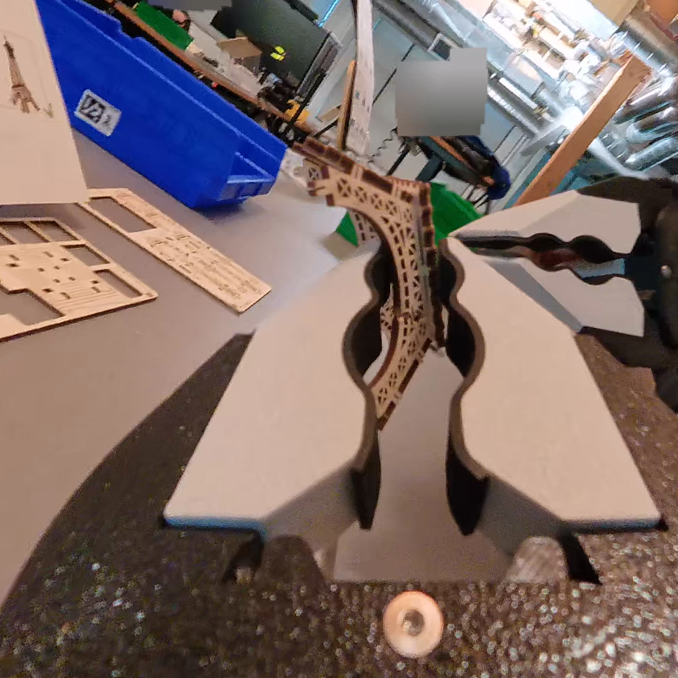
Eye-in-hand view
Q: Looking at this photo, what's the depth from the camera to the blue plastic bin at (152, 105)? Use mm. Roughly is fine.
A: 521
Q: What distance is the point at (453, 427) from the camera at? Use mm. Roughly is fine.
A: 78
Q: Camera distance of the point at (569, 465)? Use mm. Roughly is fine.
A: 68
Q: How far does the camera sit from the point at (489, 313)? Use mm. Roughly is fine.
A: 98
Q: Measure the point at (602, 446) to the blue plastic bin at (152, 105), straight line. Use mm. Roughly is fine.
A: 570
